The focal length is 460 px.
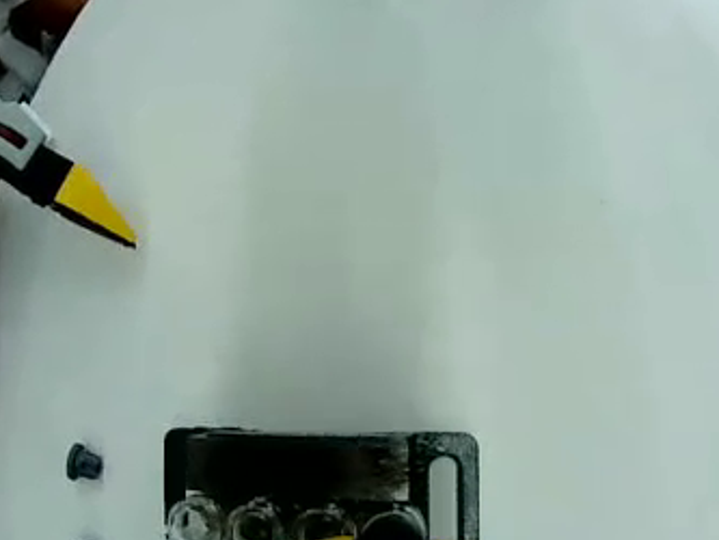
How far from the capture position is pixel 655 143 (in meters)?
0.231

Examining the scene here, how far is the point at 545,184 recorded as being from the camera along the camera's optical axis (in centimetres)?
22.4

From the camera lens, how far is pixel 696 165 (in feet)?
0.737

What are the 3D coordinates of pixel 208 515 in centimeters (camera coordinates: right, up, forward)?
(-5.3, -8.2, 13.4)

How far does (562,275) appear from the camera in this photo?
20.6 cm

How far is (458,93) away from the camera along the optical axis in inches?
9.79

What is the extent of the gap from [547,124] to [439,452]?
0.615 feet

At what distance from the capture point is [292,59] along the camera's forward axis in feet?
0.881

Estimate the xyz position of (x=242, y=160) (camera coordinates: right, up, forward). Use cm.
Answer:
(-6.4, 6.1, 24.3)

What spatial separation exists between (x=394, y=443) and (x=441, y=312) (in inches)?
2.96

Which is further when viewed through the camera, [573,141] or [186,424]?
[573,141]

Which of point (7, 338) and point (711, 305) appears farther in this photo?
point (7, 338)

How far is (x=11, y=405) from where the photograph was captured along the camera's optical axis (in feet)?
0.671

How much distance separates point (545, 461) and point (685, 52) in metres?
0.322

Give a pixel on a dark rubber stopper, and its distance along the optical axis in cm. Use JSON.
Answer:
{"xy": [391, 536], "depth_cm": 10.7}

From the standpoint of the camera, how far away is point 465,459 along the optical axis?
17.7 centimetres

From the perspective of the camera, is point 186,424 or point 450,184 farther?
point 450,184

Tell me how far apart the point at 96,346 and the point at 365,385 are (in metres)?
0.145
